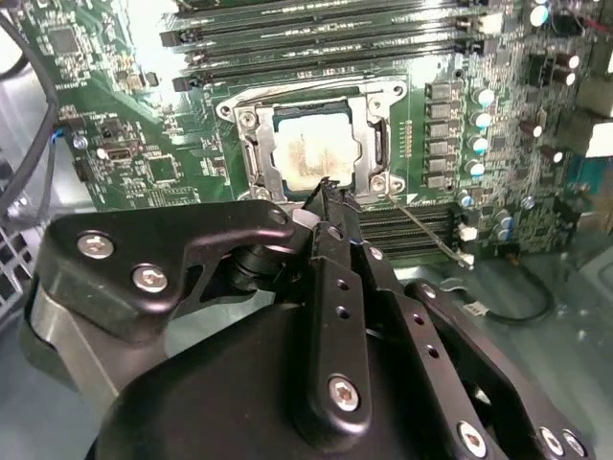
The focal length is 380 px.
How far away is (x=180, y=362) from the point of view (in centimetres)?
6.2

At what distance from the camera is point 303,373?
0.07 m

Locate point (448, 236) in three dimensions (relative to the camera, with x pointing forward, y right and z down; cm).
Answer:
(24.4, 9.3, 0.5)

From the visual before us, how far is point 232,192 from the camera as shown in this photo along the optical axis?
0.23 m

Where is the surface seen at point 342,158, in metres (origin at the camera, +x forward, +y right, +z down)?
(0.215, 0.021, -0.039)

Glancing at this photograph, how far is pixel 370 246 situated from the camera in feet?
0.43

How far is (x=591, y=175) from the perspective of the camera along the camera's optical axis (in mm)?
216

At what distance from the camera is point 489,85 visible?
20.1 centimetres

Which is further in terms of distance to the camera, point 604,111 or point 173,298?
point 604,111

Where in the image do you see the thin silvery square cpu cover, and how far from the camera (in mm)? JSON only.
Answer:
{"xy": [257, 154], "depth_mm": 216}

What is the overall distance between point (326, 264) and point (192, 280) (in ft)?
0.11

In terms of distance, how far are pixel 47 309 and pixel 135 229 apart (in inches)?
0.83

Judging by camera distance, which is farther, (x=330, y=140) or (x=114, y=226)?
(x=330, y=140)

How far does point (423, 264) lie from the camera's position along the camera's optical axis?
0.854ft

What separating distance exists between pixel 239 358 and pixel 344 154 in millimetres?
163

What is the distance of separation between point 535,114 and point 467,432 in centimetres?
20.0

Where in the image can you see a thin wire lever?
[429, 232]

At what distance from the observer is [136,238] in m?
0.08

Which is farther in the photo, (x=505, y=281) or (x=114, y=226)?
(x=505, y=281)
